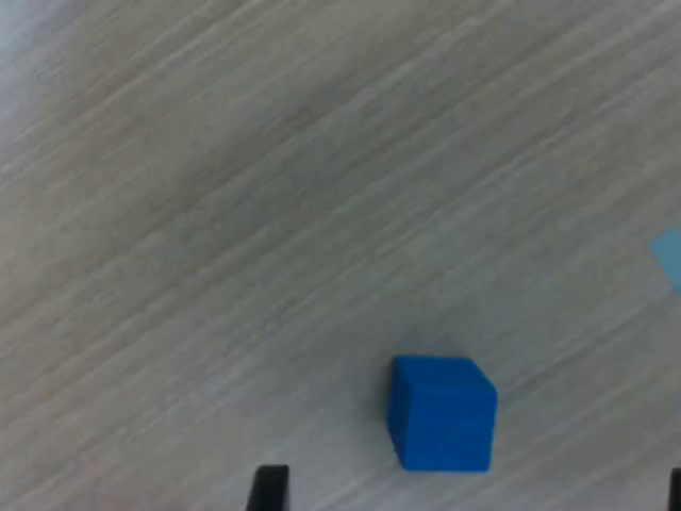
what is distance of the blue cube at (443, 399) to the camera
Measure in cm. 18.1
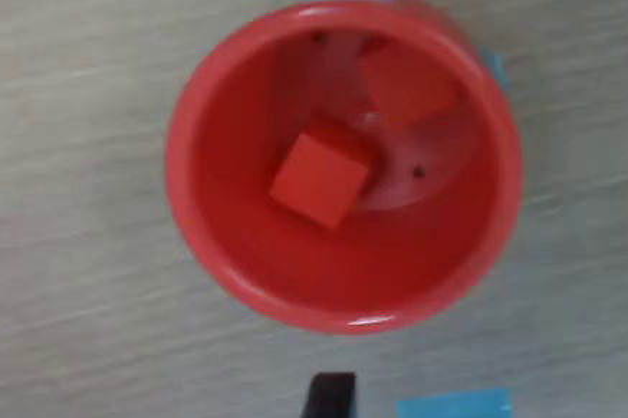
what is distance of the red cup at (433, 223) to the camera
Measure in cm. 28.5
